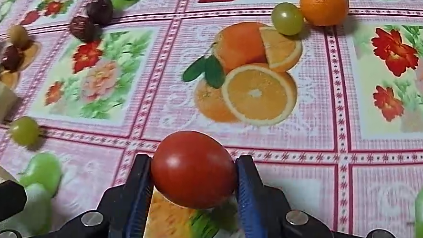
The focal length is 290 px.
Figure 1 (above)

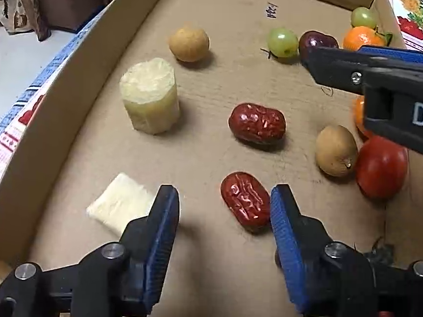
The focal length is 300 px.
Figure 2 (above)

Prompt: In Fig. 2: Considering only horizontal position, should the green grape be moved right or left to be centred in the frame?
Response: left

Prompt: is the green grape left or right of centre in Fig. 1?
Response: right

